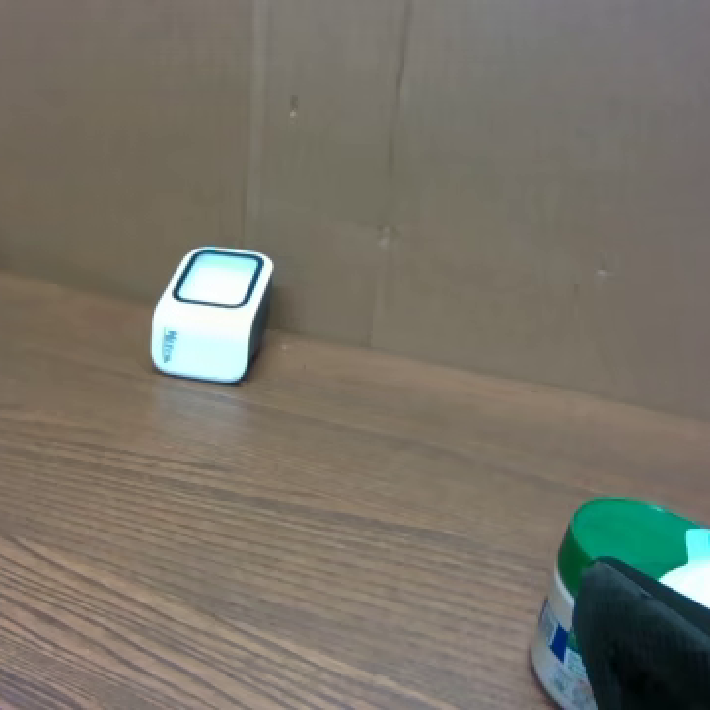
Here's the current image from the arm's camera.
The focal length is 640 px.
- After going 350 millimeters forward, am I still short of the green lid?
(A) Yes
(B) No
- (B) No
- how far left-right is the green lid relative to the hand
(A) left by 152 millimeters
(B) right by 152 millimeters
- (B) right by 152 millimeters
